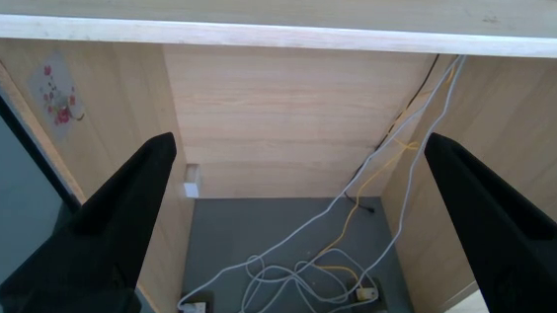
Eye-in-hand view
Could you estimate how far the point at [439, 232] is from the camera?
approx. 939 millimeters
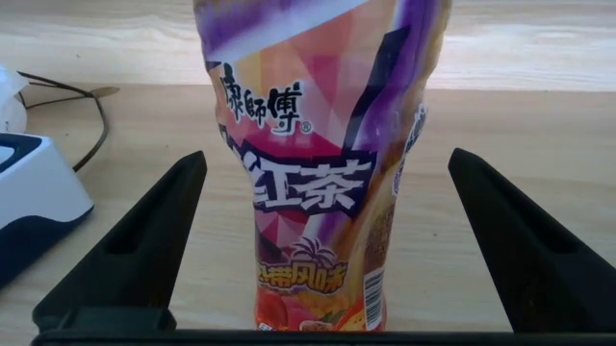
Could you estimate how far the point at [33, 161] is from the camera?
approx. 208 millimeters
